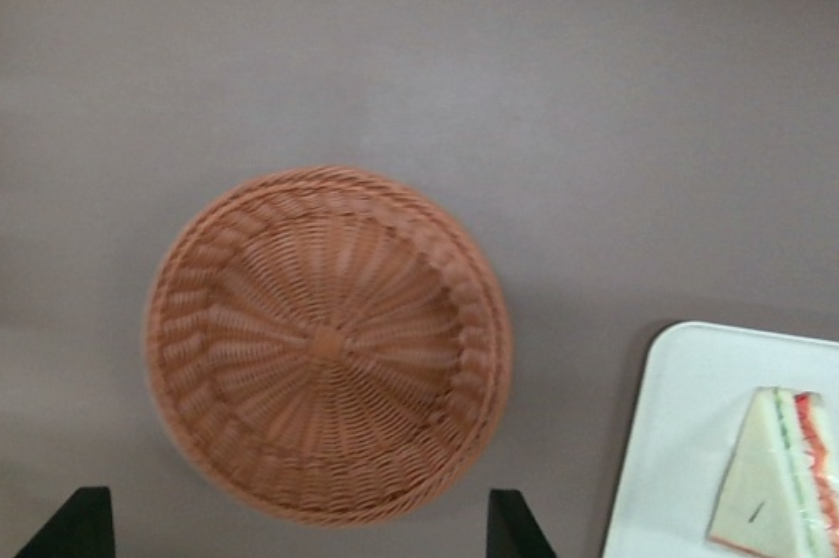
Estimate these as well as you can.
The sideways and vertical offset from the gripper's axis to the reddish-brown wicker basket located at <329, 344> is 0.2 inches to the left and 2.1 inches down.
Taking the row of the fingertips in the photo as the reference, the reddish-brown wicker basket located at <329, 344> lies above it.
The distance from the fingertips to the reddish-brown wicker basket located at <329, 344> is 15.0 inches.
